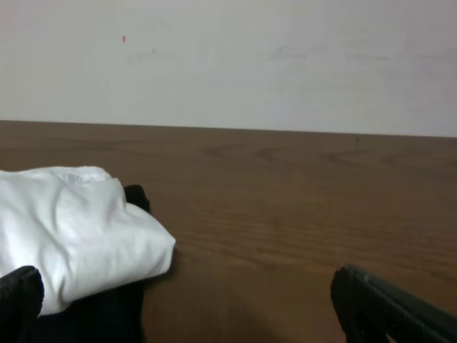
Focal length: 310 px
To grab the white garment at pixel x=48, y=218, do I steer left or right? left
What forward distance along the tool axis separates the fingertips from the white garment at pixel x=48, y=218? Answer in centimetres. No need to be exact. 14cm
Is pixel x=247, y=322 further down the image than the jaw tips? yes
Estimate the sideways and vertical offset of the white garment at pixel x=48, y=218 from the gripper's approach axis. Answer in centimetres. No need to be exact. left: 11cm, down: 7cm
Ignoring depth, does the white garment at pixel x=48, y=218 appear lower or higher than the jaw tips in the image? higher
